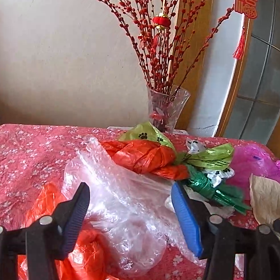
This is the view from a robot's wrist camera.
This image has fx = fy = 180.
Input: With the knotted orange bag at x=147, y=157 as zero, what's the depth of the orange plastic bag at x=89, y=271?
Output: -0.107 meters.
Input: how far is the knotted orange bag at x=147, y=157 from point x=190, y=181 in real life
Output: 0.067 meters.
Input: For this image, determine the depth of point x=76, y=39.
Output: 0.650 meters.
